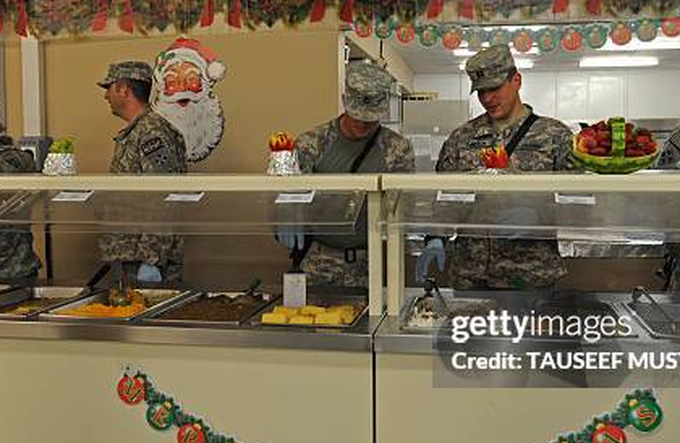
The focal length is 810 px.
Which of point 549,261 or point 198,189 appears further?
point 549,261

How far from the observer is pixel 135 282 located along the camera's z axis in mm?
2983

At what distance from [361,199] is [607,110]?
6.41 ft

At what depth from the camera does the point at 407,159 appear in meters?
3.12

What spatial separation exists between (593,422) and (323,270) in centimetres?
137

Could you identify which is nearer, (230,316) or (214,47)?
(230,316)

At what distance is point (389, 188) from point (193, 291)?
2.90 feet

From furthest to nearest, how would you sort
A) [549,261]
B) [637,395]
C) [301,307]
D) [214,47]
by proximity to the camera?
[214,47]
[549,261]
[301,307]
[637,395]

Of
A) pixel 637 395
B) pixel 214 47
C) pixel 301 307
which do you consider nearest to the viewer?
pixel 637 395

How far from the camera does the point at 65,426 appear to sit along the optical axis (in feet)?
7.68

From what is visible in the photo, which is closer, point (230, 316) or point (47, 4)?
point (230, 316)

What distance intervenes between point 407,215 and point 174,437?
0.90 m

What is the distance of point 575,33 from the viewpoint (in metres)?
3.61

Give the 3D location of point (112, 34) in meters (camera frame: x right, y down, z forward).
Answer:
(-1.14, -0.94, 4.09)

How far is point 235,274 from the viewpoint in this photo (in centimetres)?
408

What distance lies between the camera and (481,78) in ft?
9.76

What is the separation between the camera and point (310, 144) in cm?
324

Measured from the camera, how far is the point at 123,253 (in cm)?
320

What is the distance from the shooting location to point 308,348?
2.17 m

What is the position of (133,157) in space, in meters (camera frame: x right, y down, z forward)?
(-0.85, -0.26, 3.35)

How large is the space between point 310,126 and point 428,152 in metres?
0.66

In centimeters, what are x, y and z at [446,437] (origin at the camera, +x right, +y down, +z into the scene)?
(28, 56, 210)

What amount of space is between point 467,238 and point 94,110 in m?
2.17
